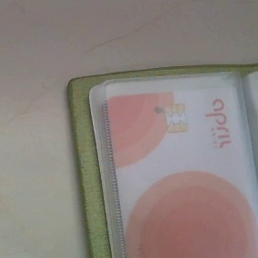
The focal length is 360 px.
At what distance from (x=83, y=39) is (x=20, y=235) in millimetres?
85

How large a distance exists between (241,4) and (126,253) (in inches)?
4.95

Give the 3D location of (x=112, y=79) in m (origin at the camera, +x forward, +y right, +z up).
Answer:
(0.153, -0.007, 0.021)

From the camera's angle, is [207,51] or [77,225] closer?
[77,225]

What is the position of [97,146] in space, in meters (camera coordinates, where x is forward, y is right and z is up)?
(0.142, -0.013, -0.007)

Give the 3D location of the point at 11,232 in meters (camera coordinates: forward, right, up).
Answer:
(0.134, -0.045, -0.040)

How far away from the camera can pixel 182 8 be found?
0.169 meters

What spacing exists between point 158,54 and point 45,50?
50mm

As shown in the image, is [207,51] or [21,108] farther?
[207,51]

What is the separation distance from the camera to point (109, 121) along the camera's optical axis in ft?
0.466

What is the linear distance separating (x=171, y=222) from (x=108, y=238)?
0.081 ft

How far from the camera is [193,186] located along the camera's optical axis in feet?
0.481

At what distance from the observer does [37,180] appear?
14.0 cm

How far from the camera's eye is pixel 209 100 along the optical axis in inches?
6.17

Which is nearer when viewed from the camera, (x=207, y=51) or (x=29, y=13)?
(x=29, y=13)

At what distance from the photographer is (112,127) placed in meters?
0.142

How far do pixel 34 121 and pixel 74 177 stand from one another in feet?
0.091

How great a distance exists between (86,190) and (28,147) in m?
0.029

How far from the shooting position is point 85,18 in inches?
6.09

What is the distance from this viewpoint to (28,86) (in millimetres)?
144

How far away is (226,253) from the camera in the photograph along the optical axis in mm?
146
